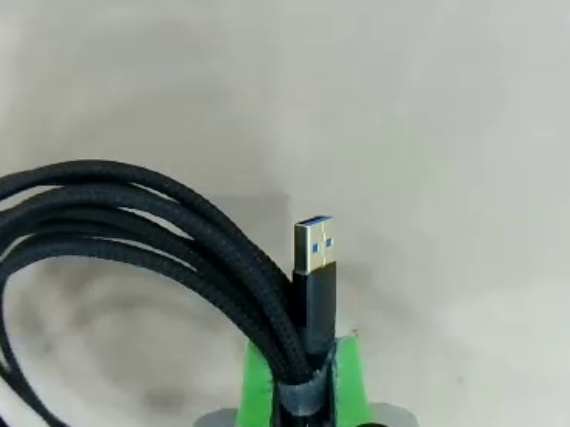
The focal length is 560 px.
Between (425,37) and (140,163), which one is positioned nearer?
(425,37)

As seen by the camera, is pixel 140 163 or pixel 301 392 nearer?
pixel 301 392

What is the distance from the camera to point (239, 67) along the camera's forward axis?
0.521 feet

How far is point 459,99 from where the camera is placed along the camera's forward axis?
15.7 centimetres

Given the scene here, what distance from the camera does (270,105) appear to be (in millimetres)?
162

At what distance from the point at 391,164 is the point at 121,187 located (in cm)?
8.1

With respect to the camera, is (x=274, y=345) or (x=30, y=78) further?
(x=30, y=78)

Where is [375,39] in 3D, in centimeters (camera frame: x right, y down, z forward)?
(2.5, -4.9, 15.3)

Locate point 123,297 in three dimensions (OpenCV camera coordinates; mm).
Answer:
(-57, 29, 190)

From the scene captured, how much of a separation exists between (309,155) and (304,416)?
75mm

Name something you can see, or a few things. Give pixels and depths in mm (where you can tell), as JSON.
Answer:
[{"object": "tan table", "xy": [465, 75], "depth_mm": 154}, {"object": "usb plug", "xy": [315, 249], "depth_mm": 126}, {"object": "coiled black cable", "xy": [45, 304]}]

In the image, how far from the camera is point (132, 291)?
0.189m

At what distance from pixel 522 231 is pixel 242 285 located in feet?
0.317

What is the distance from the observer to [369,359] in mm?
191

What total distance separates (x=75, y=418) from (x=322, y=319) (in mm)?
142

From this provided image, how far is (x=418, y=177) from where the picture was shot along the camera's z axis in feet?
0.546

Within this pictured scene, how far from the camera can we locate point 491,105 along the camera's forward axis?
0.157 metres

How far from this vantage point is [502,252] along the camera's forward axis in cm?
17.3
